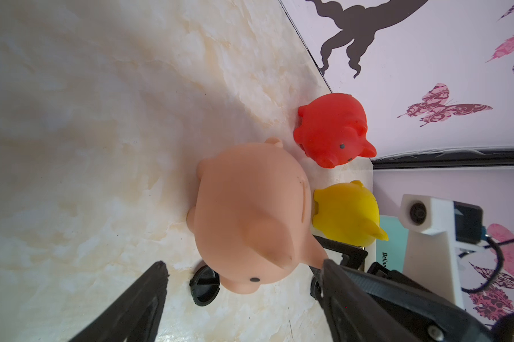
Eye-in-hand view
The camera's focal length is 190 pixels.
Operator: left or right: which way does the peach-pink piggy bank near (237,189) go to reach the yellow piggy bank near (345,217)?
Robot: right
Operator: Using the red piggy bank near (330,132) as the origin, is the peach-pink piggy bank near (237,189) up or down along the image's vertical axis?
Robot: down
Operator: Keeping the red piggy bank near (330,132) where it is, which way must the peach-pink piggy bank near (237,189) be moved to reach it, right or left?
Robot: right
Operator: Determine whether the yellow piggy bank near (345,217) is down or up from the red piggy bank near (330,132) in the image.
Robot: down
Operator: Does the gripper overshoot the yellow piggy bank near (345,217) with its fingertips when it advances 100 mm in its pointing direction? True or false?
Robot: False.
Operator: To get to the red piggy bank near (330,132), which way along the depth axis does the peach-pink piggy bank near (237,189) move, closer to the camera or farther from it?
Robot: farther
